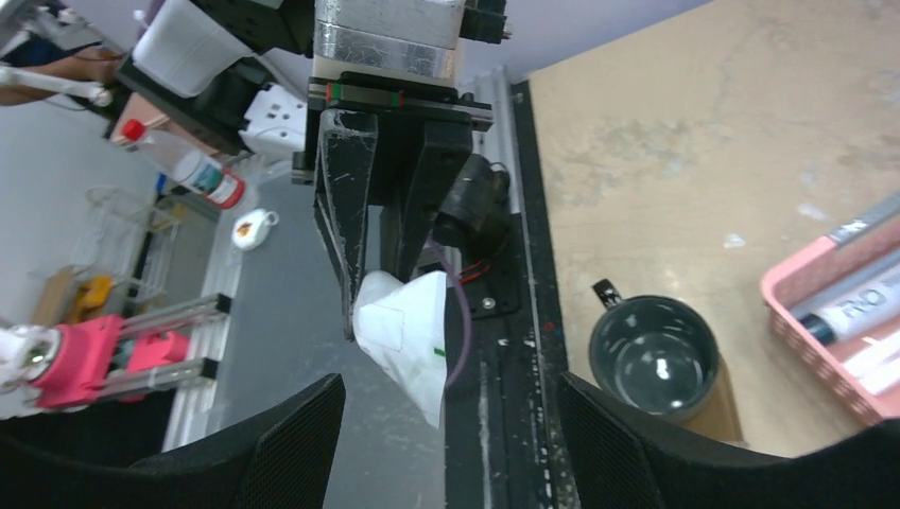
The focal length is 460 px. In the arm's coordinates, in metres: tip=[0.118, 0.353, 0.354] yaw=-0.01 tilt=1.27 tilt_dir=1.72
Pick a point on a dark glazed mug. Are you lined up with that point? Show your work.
Dark glazed mug: at (654, 350)
Where the gripper would land if it went straight down: (450, 373)
Error right in the image ≈ 0.049 m
Error up in the image ≈ 0.084 m
Image right, in the arm's axes = (cos(yaw), sin(yaw)) = (cos(-0.01), sin(-0.01)) = (1.000, -0.010)
Image up, in the arm's axes = (-sin(yaw), cos(yaw)) = (0.010, 1.000)
Move = error right · image right + error up · image up = 0.049 · (1.000, -0.010) + 0.084 · (0.010, 1.000) = (0.050, 0.084) m
Target = tip + move = (0.118, 0.353) + (0.050, 0.084) = (0.168, 0.437) m
Distance to move = √(0.050² + 0.084²) = 0.098 m
Lined up (within 0.02 m)? 0.098 ≥ 0.02, so no
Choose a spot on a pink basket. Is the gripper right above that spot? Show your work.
Pink basket: at (854, 246)
Where the gripper would land if it went straight down: (450, 373)
Error right in the image ≈ 0.211 m
Error up in the image ≈ 0.137 m
Image right, in the arm's axes = (cos(yaw), sin(yaw)) = (cos(-0.01), sin(-0.01)) = (1.000, -0.010)
Image up, in the arm's axes = (-sin(yaw), cos(yaw)) = (0.010, 1.000)
Move = error right · image right + error up · image up = 0.211 · (1.000, -0.010) + 0.137 · (0.010, 1.000) = (0.212, 0.135) m
Target = tip + move = (0.118, 0.353) + (0.212, 0.135) = (0.330, 0.488) m
Distance to move = √(0.212² + 0.135²) = 0.251 m
Lined up (within 0.02 m)? 0.251 ≥ 0.02, so no
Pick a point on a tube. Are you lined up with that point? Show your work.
Tube: at (864, 308)
Where the gripper would land if it went straight down: (450, 373)
Error right in the image ≈ 0.208 m
Error up in the image ≈ 0.095 m
Image right, in the arm's axes = (cos(yaw), sin(yaw)) = (cos(-0.01), sin(-0.01)) = (1.000, -0.010)
Image up, in the arm's axes = (-sin(yaw), cos(yaw)) = (0.010, 1.000)
Move = error right · image right + error up · image up = 0.208 · (1.000, -0.010) + 0.095 · (0.010, 1.000) = (0.209, 0.093) m
Target = tip + move = (0.118, 0.353) + (0.209, 0.093) = (0.327, 0.446) m
Distance to move = √(0.209² + 0.093²) = 0.229 m
Lined up (within 0.02 m)? 0.229 ≥ 0.02, so no
